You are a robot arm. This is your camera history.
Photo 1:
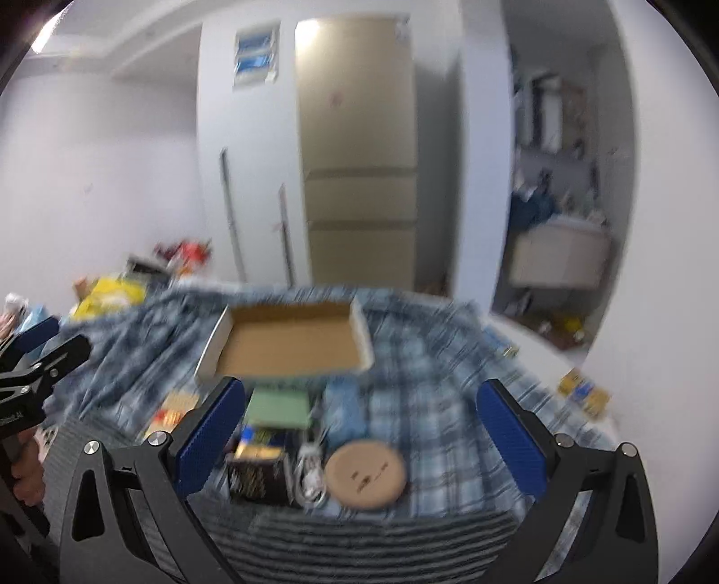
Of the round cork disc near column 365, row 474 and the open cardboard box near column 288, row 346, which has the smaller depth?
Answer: the round cork disc
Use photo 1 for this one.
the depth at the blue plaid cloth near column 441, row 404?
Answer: approx. 0.324 m
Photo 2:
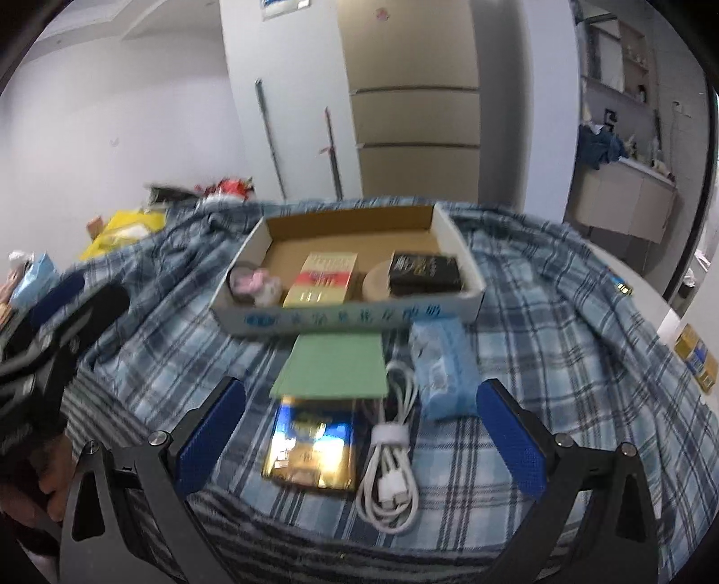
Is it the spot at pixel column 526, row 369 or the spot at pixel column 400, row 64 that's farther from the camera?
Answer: the spot at pixel column 400, row 64
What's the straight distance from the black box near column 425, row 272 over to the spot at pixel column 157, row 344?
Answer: approx. 0.289 m
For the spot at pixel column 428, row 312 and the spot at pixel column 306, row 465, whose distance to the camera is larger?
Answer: the spot at pixel column 428, row 312
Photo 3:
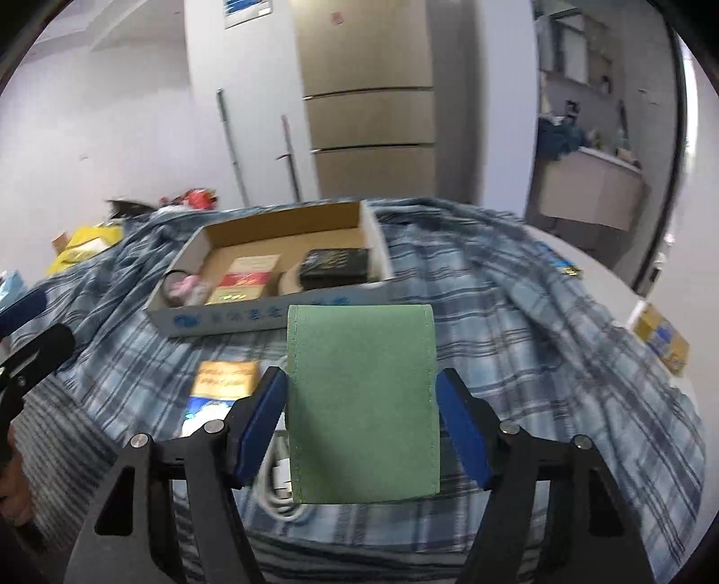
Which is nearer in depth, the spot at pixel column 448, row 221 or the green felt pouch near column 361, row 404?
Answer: the green felt pouch near column 361, row 404
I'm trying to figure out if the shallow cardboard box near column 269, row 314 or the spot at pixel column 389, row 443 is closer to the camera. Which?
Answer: the spot at pixel column 389, row 443
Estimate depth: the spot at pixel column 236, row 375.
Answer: approx. 0.180 m
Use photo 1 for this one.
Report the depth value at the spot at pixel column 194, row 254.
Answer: approx. 2.712 m
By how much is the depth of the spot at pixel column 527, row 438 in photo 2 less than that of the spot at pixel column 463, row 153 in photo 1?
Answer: 1.109 m
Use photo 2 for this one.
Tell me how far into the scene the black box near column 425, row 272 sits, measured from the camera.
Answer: approx. 0.233 m
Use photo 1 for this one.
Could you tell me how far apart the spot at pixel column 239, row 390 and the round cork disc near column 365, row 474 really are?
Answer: approx. 0.190 m
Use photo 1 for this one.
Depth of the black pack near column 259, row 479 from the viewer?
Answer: approx. 0.206 m
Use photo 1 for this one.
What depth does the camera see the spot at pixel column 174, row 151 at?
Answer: approx. 2.391 m
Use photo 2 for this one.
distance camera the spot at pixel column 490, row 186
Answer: approx. 1.388 m
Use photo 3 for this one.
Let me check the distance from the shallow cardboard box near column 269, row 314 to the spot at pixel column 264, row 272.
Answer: approx. 0.062 m
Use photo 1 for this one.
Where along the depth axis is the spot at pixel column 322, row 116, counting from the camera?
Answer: approx. 1.010 m
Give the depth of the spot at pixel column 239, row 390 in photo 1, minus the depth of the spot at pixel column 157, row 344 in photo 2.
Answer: -0.144 m
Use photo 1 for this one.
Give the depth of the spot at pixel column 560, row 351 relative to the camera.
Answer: approx. 1.427 m
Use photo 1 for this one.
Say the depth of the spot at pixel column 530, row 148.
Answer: approx. 1.321 m
